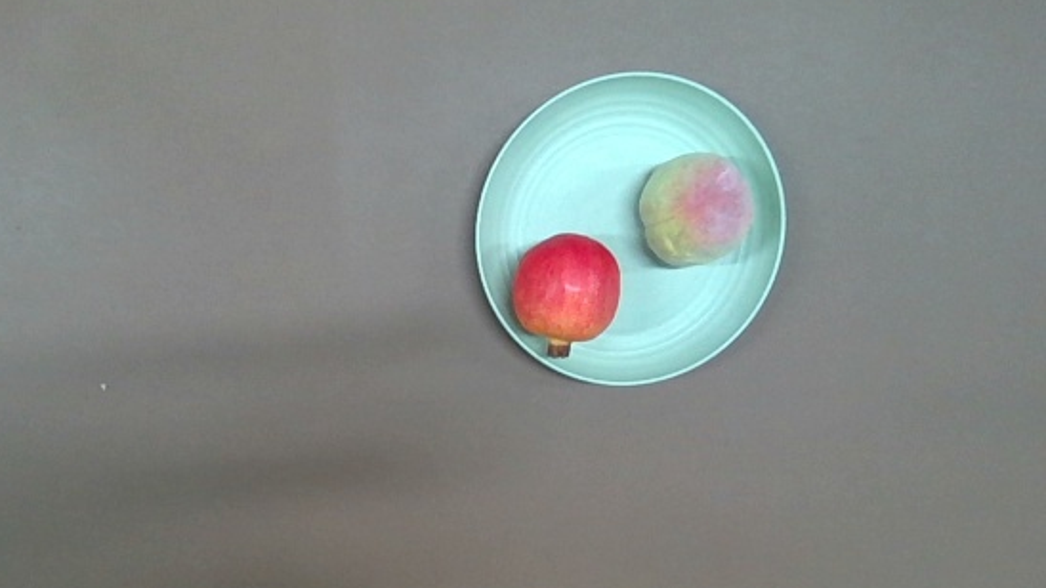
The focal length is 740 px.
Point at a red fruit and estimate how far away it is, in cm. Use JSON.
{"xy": [569, 279], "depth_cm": 50.2}
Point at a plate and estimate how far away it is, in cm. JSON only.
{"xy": [573, 168], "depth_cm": 54.5}
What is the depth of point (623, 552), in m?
0.620
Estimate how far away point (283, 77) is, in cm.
54.4
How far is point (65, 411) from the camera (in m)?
0.616
